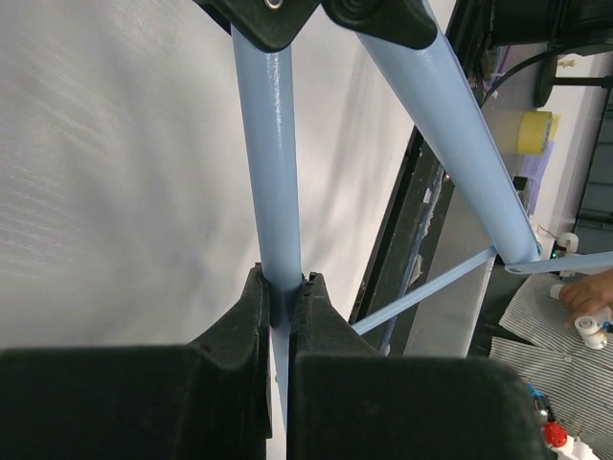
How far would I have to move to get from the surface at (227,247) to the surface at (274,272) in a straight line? 6.1 centimeters.
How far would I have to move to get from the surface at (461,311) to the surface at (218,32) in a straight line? 63.1 centimeters.
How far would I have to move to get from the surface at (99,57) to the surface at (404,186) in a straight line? 27.9 centimeters.
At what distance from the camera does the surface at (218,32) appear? 14.6 centimeters.
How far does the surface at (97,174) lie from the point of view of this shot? 12.1 centimeters.
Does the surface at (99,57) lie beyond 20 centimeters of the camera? No.
